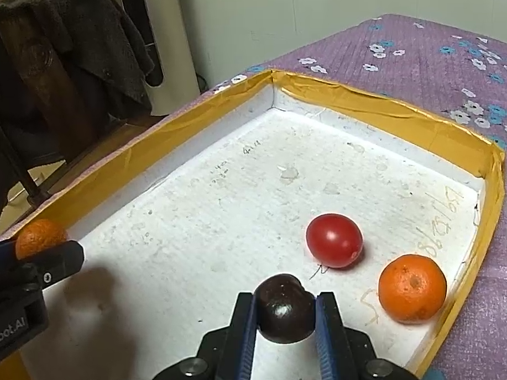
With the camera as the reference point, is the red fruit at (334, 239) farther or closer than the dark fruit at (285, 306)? farther
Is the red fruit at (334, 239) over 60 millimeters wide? No
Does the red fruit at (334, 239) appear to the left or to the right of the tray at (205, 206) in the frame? right
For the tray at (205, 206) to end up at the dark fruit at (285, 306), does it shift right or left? right
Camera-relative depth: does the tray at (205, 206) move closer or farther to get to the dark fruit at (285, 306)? closer
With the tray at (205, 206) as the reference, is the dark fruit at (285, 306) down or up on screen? down
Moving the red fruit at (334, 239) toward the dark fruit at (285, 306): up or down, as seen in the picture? down
